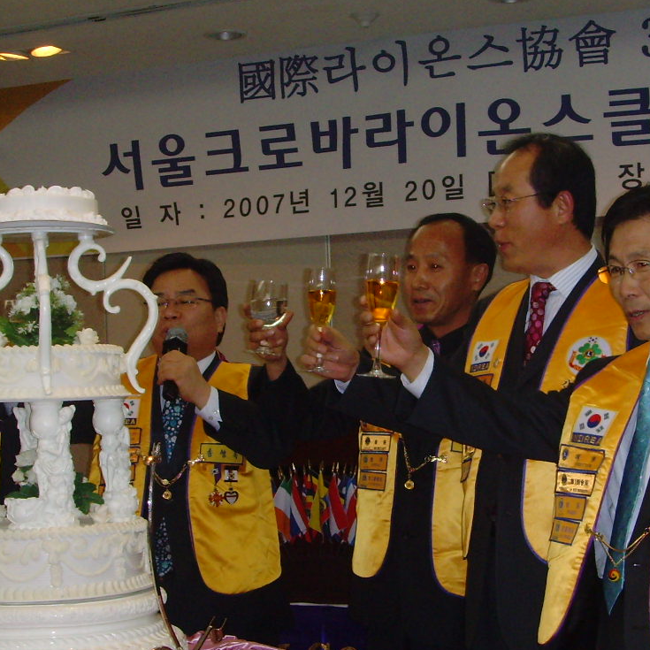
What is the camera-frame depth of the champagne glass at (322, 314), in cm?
295.0
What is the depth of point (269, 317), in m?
3.391
